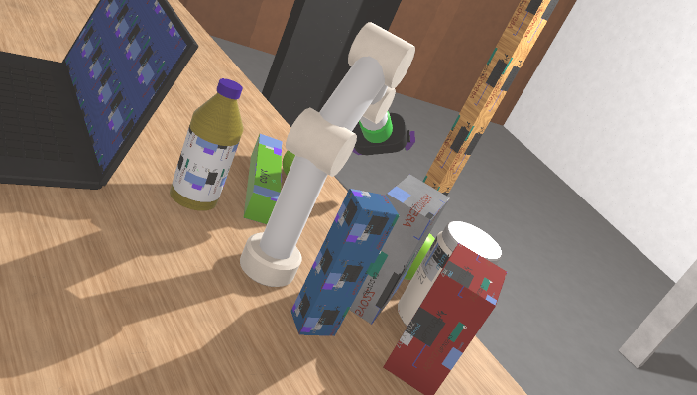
- camera to the box near column 264, row 179 distance pls
Use cm. No need to be exact. Number only.
= 83
- Does point column 255, row 333 appear closer to the camera than the bottle near column 208, row 149 in this picture?
= yes
- Identify the one closer to the camera: point column 63, row 39 or point column 291, row 179.
= point column 291, row 179
